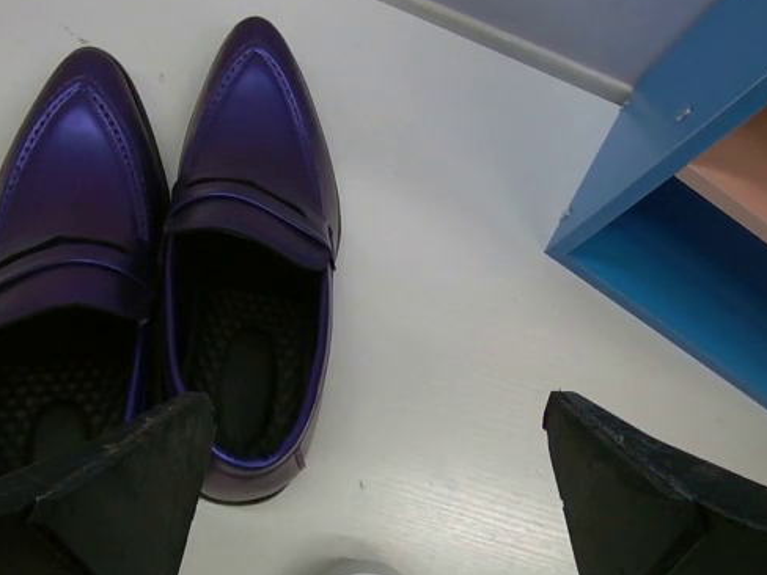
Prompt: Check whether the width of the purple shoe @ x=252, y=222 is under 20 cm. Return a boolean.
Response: true

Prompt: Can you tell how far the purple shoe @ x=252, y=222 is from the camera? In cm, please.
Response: 30.5 cm

